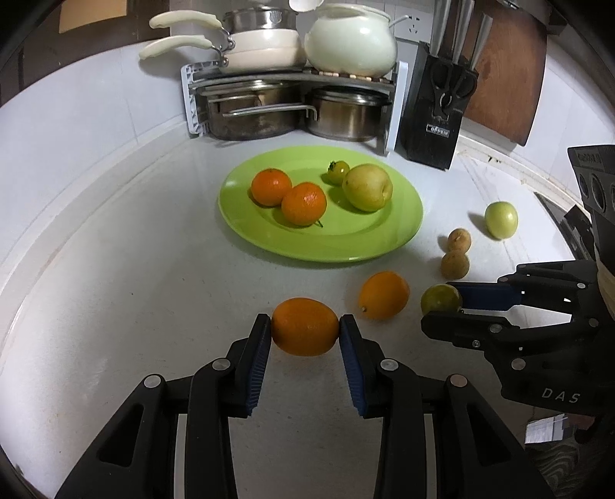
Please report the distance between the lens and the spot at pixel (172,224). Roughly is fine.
23 centimeters

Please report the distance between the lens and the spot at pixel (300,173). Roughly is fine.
29 centimeters

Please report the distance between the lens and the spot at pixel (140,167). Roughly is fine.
32 centimeters

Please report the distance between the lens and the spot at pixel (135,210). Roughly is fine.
25 centimeters

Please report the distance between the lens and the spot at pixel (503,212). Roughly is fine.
21 centimeters

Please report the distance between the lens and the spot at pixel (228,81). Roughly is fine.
31 centimeters

